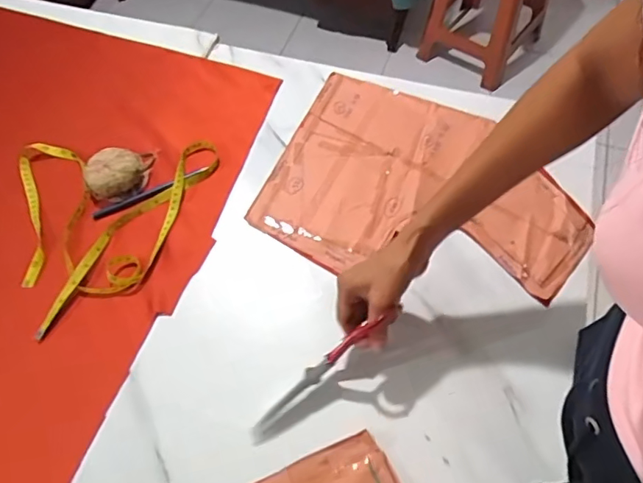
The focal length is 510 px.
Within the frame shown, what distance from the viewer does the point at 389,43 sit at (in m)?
1.89

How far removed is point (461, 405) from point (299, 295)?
0.22 m

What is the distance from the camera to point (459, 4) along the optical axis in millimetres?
1959

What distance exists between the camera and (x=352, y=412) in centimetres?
53.9

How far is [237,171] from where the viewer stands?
0.71 m

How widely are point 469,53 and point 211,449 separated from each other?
1.69 meters

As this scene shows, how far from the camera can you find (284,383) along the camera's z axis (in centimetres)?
56.4

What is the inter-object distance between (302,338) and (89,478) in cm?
25.9

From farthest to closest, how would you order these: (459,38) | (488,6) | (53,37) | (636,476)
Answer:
(488,6), (459,38), (53,37), (636,476)

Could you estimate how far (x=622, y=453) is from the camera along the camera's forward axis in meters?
0.35

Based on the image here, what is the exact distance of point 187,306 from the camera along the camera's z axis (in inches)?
23.86

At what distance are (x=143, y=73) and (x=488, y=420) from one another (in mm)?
699

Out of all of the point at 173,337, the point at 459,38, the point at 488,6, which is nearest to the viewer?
the point at 173,337

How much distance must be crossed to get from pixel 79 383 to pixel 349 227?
1.197 ft

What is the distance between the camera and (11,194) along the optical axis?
81.9cm

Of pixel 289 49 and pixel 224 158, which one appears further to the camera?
pixel 289 49

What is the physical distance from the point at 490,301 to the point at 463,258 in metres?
0.06

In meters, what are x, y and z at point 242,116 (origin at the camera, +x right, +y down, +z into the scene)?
(-0.118, -0.186, 0.760)

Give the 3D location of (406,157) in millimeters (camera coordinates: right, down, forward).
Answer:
(118, -117, 711)

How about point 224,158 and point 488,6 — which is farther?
point 488,6

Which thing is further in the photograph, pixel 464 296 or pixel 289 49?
pixel 289 49

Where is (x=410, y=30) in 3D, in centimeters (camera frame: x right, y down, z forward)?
(32.2, -75.9, 184.1)

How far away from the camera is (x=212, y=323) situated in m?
0.59
